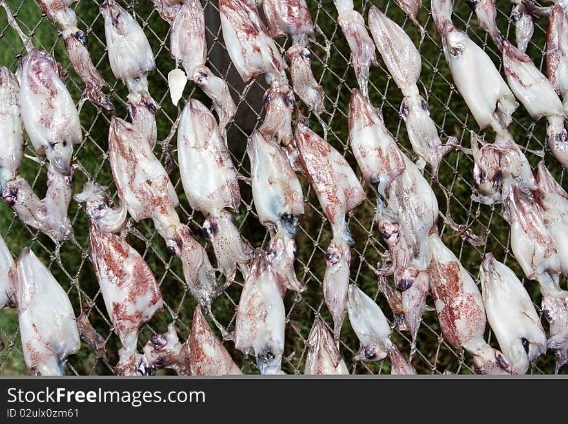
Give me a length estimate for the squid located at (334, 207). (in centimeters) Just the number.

19.0

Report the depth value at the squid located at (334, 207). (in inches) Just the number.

28.3

